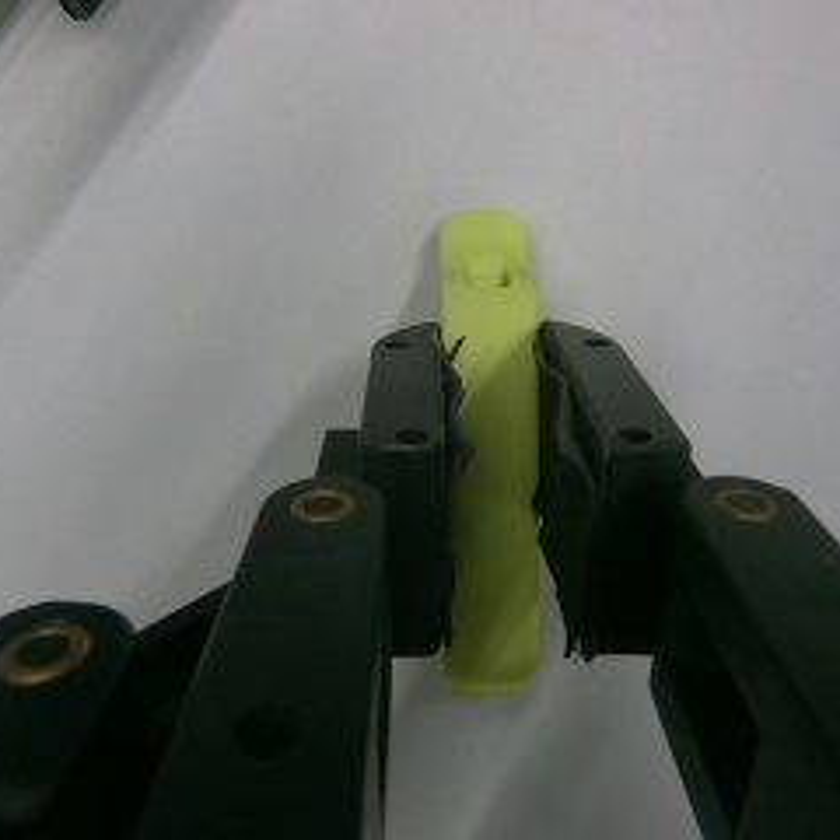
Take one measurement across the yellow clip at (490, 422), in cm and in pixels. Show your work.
Actual size ≈ 6.3 cm
Endpoints: (490, 211), (490, 691)
Apparent size = 691 - 211 = 480 px
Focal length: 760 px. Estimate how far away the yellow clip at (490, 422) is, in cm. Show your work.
Depth = focal length * actual size / apparent size = 760 * 6.3 / 480 = 10.0 cm
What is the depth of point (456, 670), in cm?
9.4
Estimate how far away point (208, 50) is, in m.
0.115
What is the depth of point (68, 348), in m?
0.109
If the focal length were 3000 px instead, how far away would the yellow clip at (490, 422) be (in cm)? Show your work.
Depth = focal length * actual size / apparent size = 3000 * 6.3 / 480 = 39.4 cm
